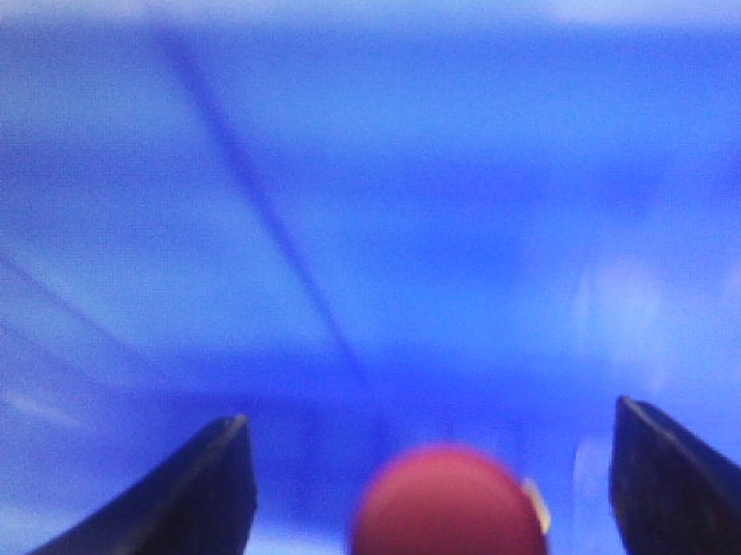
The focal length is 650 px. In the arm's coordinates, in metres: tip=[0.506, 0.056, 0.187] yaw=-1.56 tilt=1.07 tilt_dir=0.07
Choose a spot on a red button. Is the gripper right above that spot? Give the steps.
Red button: pixel (449, 530)
Spot straight below the gripper: (440, 494)
Gap right in the picture ≈ 0.002 m
Gap up in the picture ≈ -0.007 m
Picture right, in the arm's axes = (cos(yaw), sin(yaw)) = (cos(-1.56), sin(-1.56)) = (0.011, -1.000)
Picture up, in the arm's axes = (-sin(yaw), cos(yaw)) = (1.000, 0.011)
Move = gap right × picture right + gap up × picture up = 0.002 × (0.011, -1.000) + (-0.007) × (1.000, 0.011) = (-0.007, -0.002) m
Goal = tip + move = (0.506, 0.056) + (-0.007, -0.002) = (0.499, 0.054) m
Length of the move = √((-0.007)² + (-0.002)²) = 0.007 m
Lined up (within 0.02 m)? 0.007 < 0.02, so yes
